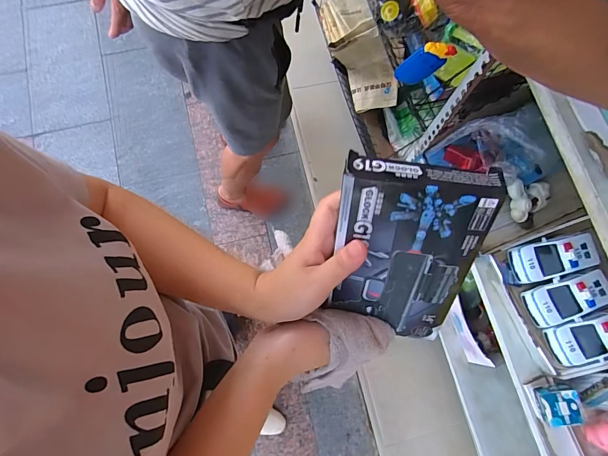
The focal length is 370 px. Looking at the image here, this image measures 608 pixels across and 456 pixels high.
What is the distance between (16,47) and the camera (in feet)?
5.217

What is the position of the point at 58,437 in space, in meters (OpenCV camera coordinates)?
(-0.123, 0.105, 0.185)

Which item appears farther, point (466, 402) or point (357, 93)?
point (357, 93)

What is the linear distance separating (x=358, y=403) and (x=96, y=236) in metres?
1.251

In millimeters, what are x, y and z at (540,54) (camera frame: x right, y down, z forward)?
(210, -155, 330)

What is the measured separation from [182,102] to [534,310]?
1.427m

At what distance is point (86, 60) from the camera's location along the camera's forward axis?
1.629 m

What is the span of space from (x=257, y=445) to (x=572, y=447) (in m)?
0.894

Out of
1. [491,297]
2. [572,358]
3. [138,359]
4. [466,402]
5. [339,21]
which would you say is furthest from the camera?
[339,21]

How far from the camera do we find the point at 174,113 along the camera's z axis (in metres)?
1.522

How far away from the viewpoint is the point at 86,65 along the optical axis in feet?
5.274

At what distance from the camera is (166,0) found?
0.483 metres

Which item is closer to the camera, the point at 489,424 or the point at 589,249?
the point at 589,249

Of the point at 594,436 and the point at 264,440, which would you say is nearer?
the point at 594,436

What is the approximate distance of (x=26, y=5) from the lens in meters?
1.674

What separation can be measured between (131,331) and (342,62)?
1.103 m

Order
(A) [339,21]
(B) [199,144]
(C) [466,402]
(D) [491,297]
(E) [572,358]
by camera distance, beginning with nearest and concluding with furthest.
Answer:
(E) [572,358] → (D) [491,297] → (C) [466,402] → (A) [339,21] → (B) [199,144]

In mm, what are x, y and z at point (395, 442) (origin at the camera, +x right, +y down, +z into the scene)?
(269, 633, 1091)

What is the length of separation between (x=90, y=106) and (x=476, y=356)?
66.91 inches

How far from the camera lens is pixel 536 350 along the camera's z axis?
74.1 cm

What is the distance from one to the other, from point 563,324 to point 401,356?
528 mm

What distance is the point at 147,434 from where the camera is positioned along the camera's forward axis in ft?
0.739

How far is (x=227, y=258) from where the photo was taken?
1.149ft
